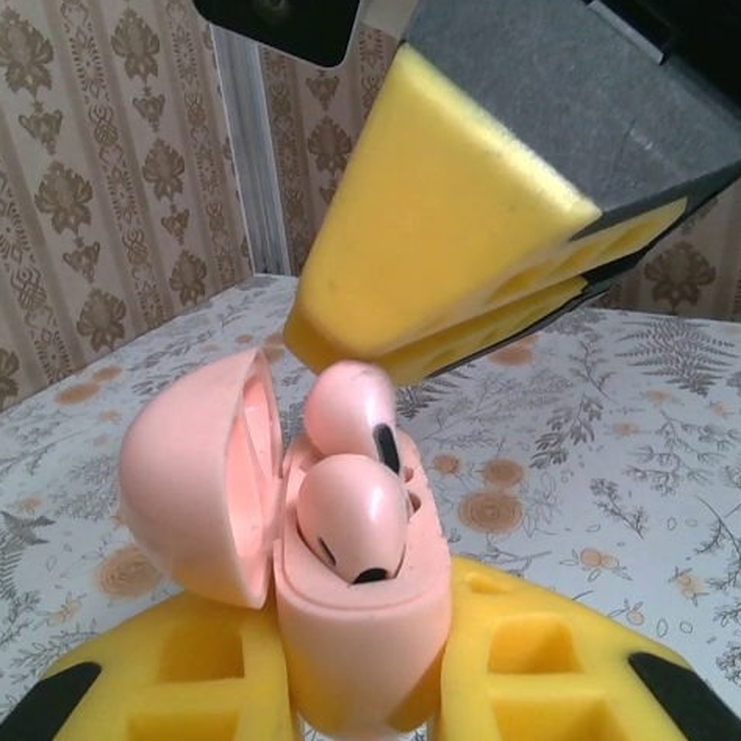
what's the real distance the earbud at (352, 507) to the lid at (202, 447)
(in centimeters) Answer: Approximately 1.7 centimetres
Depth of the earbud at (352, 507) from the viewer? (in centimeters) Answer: Approximately 6.5 centimetres
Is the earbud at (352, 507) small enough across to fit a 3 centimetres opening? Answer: Yes
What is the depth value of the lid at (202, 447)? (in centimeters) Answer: Approximately 6.2 centimetres
